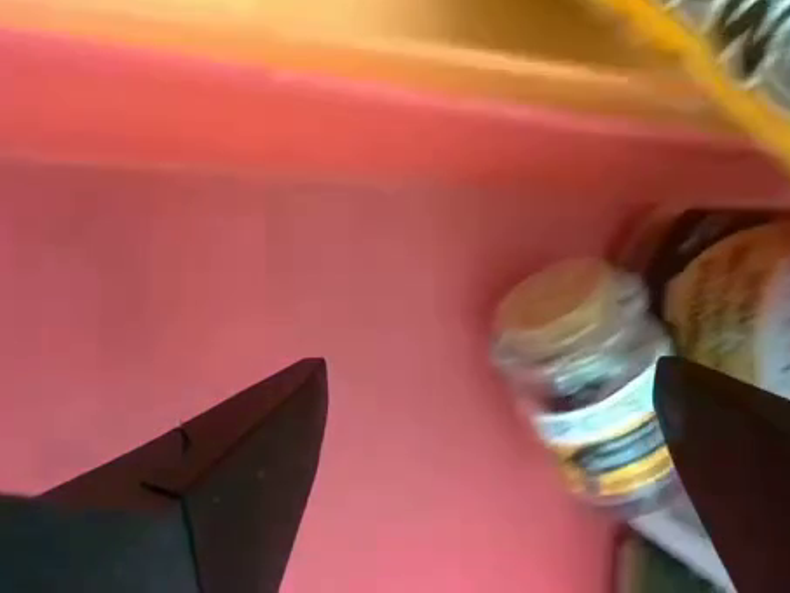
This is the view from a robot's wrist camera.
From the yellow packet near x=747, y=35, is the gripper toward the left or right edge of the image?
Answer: Left.
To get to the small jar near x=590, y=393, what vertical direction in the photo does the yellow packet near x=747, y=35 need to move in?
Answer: Down.
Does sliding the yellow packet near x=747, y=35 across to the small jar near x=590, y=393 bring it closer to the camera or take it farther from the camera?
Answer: Farther.
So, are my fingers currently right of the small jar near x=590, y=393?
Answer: No.
